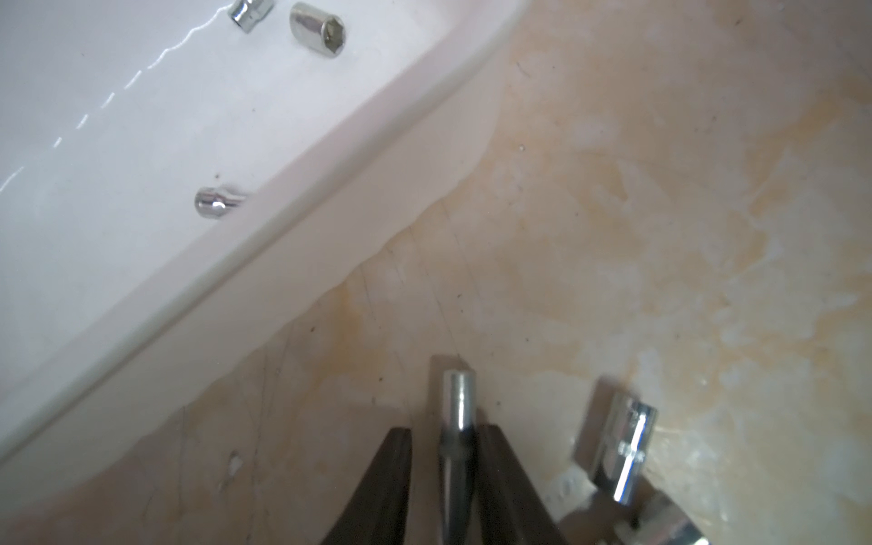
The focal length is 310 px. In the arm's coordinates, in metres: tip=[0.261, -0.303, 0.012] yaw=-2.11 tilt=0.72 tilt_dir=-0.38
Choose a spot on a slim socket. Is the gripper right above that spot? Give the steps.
Slim socket: pixel (457, 401)
Where the gripper would land: (440, 441)
Offset right in the picture ≈ 0.005 m
Offset up in the picture ≈ 0.013 m
Picture right, in the arm's axes = (cos(yaw), sin(yaw)) = (cos(-2.11), sin(-2.11)) = (-0.513, -0.858)
Picture up, in the arm's axes = (-sin(yaw), cos(yaw)) = (0.858, -0.513)
Move = offset right × picture right + offset up × picture up = 0.005 × (-0.513, -0.858) + 0.013 × (0.858, -0.513) = (0.009, -0.011) m
New position = tip + move = (0.261, -0.303) + (0.009, -0.011) = (0.270, -0.314) m
Distance to move = √(0.009² + (-0.011)²) = 0.014 m
Lined up (within 0.02 m)? 0.014 < 0.02, so yes
